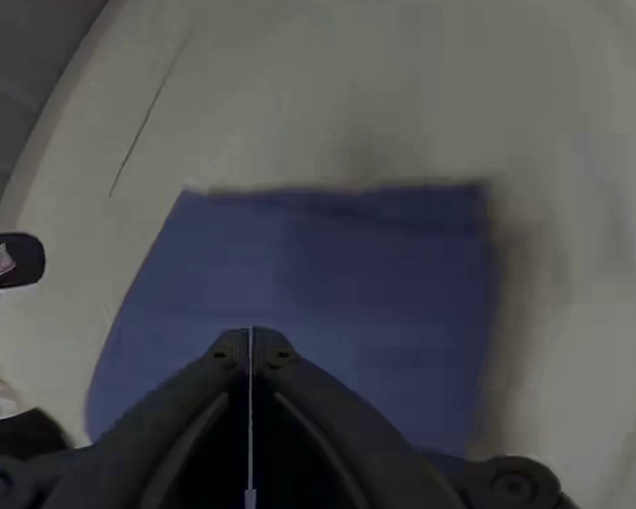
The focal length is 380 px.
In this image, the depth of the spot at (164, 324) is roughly 0.268 m.
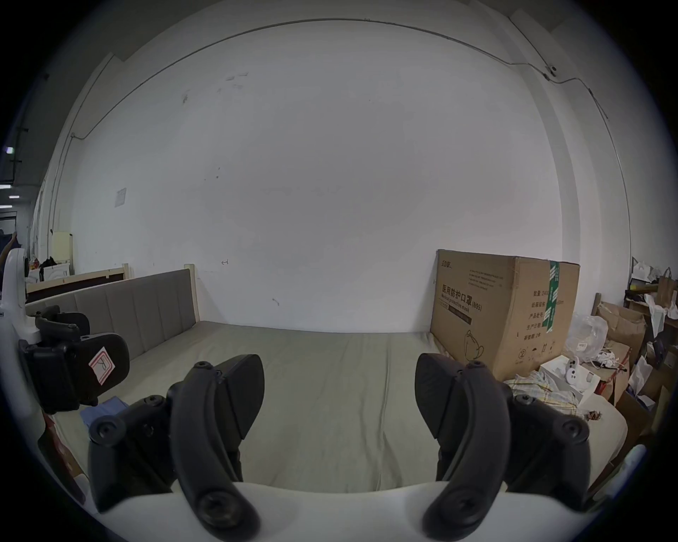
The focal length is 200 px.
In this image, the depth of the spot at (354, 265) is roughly 1.081 m.
